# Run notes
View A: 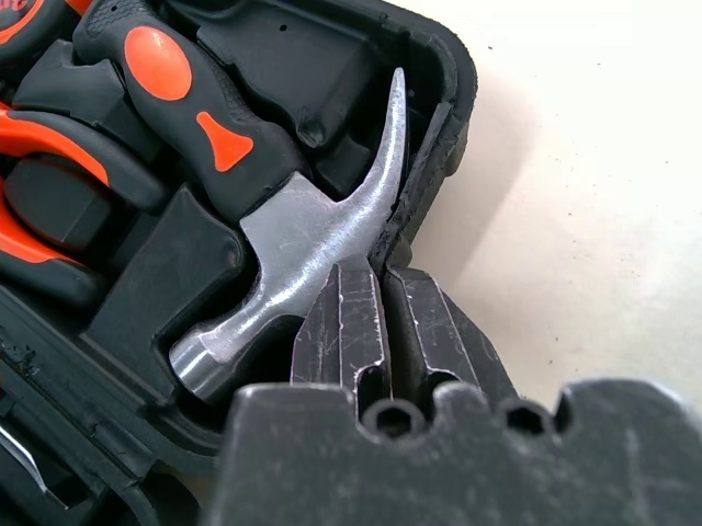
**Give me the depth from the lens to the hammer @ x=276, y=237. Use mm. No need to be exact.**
116 mm

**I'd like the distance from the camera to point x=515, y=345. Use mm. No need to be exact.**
121 mm

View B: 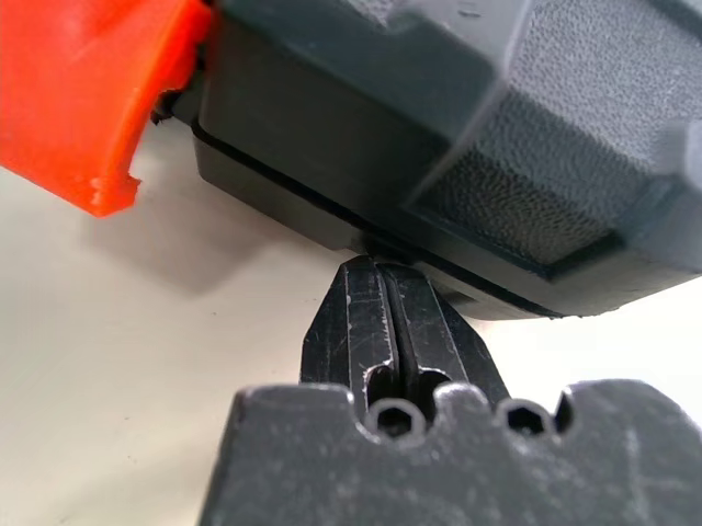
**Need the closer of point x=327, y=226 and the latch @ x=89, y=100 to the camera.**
The latch @ x=89, y=100

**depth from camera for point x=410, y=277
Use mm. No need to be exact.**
80 mm

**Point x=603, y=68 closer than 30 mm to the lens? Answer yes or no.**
No

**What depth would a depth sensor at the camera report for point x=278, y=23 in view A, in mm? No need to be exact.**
141 mm

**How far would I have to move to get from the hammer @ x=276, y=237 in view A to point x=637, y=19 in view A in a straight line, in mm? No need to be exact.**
138 mm

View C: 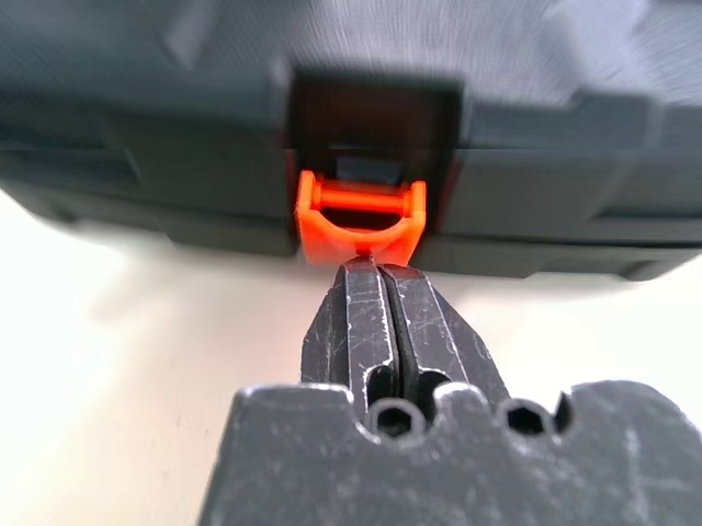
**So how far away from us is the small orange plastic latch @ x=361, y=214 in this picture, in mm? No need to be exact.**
93 mm

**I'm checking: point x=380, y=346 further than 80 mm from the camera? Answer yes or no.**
No

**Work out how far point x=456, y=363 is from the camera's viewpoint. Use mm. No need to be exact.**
63 mm

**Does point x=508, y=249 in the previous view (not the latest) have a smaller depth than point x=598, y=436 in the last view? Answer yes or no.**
No

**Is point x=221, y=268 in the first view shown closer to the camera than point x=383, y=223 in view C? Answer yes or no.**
No

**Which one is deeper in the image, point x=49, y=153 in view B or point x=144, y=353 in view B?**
Point x=144, y=353 in view B

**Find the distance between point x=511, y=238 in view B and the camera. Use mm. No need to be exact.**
72 mm

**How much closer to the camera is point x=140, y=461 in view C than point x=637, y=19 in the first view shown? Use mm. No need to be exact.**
35 mm

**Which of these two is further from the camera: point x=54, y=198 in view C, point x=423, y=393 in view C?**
Point x=54, y=198 in view C

